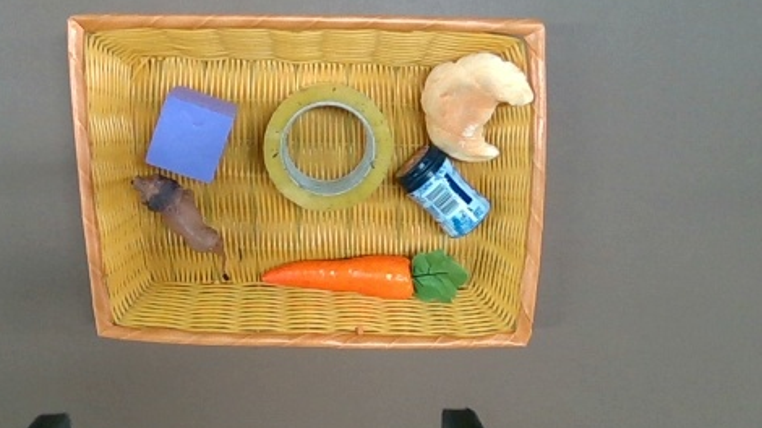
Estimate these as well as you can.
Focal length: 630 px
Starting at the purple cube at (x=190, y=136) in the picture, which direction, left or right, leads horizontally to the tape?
right
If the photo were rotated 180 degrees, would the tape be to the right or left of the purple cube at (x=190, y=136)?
left
